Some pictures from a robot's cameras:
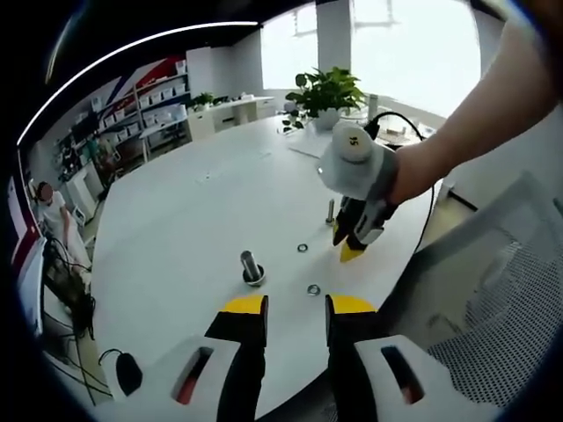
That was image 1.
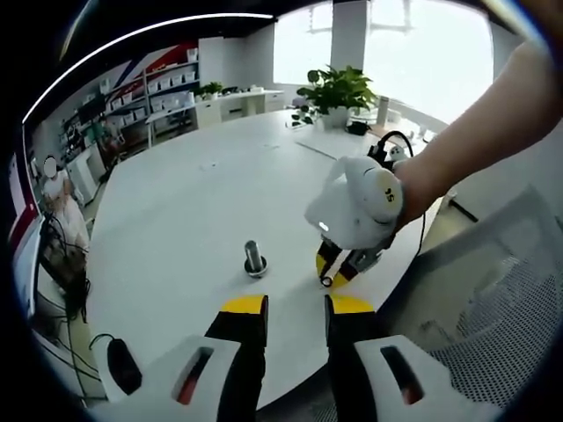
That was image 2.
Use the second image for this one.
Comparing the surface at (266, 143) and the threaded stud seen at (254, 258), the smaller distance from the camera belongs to the threaded stud seen at (254, 258).
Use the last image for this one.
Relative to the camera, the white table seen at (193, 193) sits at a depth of 0.4 metres.
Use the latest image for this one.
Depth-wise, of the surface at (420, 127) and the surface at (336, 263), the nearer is the surface at (336, 263).
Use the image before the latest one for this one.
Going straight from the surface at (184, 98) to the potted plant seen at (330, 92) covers 5.2 metres.
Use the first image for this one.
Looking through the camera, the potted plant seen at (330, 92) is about 0.8 metres away.
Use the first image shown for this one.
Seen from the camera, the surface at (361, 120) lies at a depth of 1.1 metres.
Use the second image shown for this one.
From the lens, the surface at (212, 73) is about 3.7 metres away.
